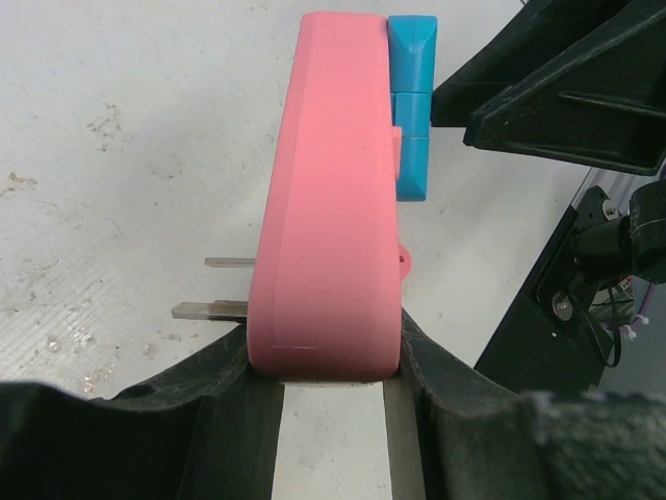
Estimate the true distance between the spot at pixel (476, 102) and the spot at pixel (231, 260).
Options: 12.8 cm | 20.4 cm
20.4 cm
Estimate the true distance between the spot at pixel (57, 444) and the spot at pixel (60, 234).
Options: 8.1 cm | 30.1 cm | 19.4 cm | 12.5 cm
30.1 cm
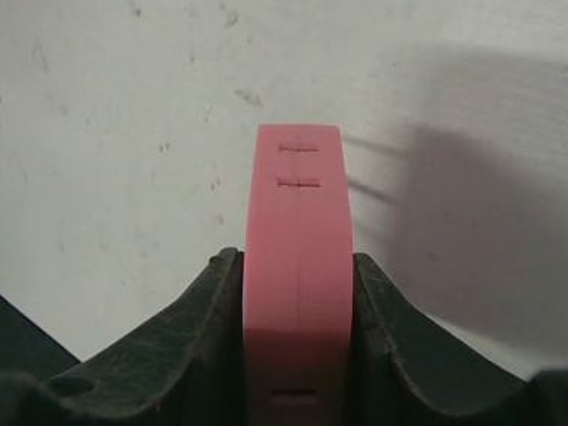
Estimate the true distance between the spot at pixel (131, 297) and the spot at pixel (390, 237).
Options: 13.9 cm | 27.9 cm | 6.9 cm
13.9 cm
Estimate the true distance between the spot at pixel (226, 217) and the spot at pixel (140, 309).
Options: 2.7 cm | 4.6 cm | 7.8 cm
7.8 cm
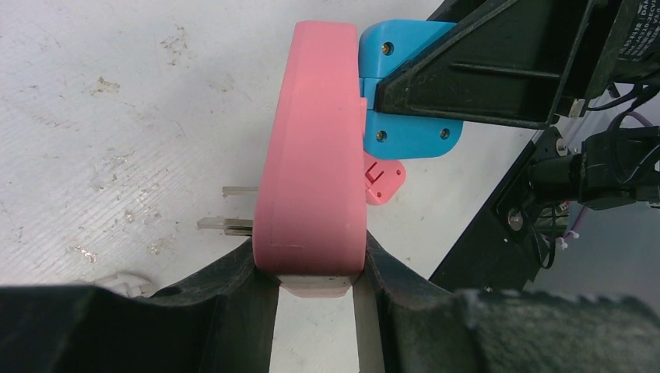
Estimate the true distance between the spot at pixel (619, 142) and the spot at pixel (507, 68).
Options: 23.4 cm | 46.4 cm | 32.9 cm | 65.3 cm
32.9 cm
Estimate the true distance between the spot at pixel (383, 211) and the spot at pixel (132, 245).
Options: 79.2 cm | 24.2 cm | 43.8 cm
24.2 cm
